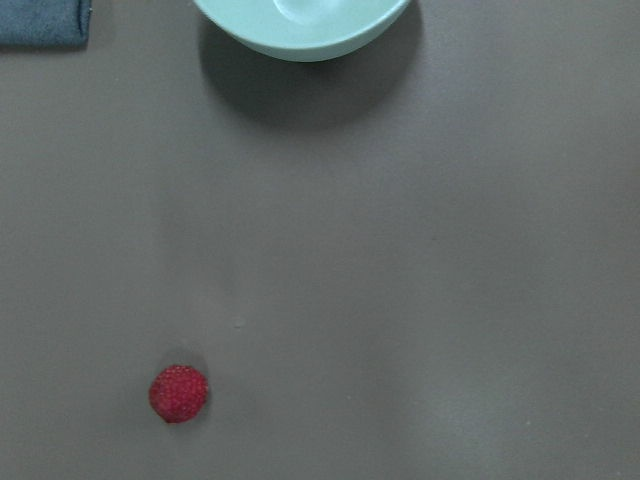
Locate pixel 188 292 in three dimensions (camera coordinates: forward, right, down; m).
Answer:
(0.279, -0.080, 0.033)

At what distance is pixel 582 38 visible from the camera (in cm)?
26.4

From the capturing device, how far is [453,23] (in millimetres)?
271

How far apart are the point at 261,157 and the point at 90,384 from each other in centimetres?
17.3

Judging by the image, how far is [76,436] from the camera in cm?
28.1

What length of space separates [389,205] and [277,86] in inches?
3.89

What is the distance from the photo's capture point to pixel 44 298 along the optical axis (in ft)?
0.94

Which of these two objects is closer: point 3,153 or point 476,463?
point 476,463

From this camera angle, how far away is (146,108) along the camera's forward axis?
0.940 feet

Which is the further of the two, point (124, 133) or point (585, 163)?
point (124, 133)

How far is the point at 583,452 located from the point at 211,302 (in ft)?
0.74

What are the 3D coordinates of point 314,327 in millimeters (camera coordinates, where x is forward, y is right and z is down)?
(271, -4, 52)

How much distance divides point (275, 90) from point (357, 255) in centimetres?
11.1

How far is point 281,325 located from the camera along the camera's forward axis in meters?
0.27

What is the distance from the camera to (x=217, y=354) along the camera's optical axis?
27.5 centimetres

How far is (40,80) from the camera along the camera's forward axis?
0.29 m

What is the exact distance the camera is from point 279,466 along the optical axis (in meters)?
0.27

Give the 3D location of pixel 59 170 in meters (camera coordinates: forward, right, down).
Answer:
(0.290, -0.164, -0.043)

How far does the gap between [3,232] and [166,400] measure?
0.16 metres

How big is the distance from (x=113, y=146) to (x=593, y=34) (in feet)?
0.96
